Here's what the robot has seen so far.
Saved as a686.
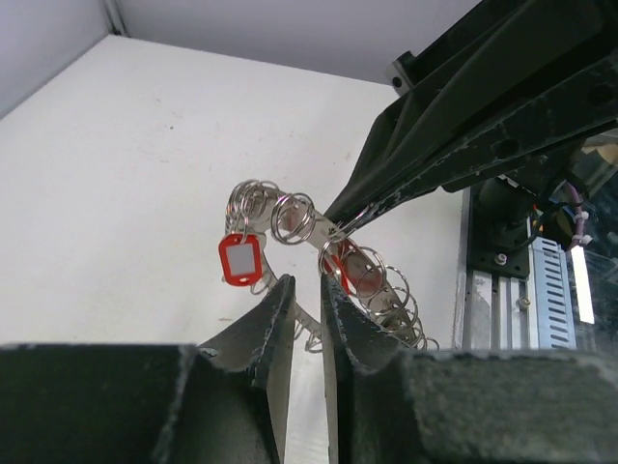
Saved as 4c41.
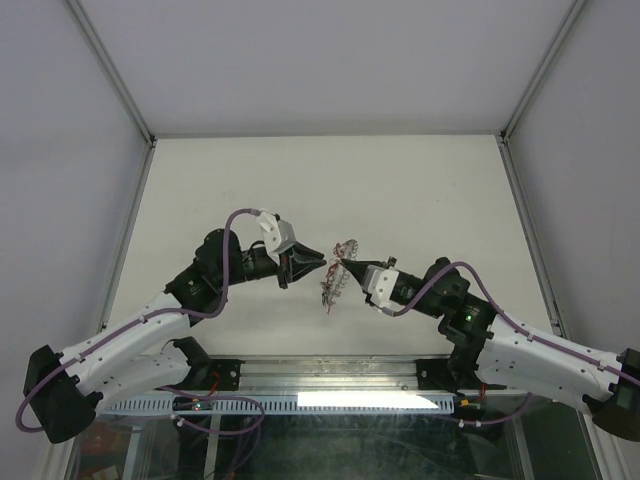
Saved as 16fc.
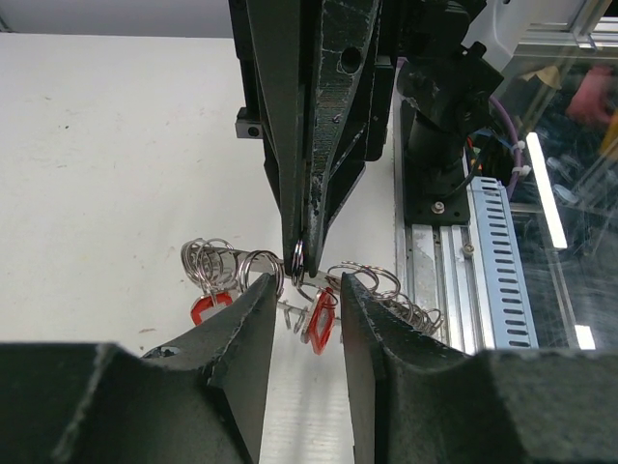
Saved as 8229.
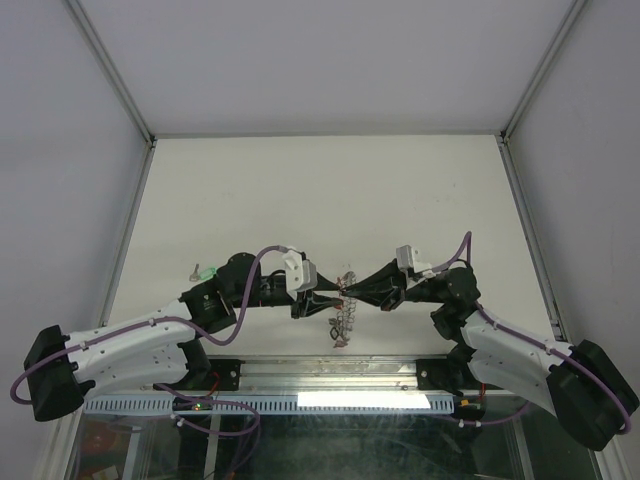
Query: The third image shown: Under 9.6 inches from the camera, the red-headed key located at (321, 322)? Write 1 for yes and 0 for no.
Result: 1
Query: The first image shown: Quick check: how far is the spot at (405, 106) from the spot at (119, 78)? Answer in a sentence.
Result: The direct distance between the spot at (405, 106) and the spot at (119, 78) works out to 25.1 inches.
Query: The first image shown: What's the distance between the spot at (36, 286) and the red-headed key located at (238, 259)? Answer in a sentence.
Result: The straight-line distance between the spot at (36, 286) and the red-headed key located at (238, 259) is 13.8 inches.
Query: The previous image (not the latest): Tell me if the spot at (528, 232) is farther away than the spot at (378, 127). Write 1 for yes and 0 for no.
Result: 1
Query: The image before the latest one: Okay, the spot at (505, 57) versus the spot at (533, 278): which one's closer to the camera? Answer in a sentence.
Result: Weighing the spot at (505, 57) against the spot at (533, 278) for camera distance, the nearer is the spot at (505, 57).
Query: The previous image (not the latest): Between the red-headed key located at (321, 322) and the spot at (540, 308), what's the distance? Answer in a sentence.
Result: The distance of the red-headed key located at (321, 322) from the spot at (540, 308) is about 11.1 inches.
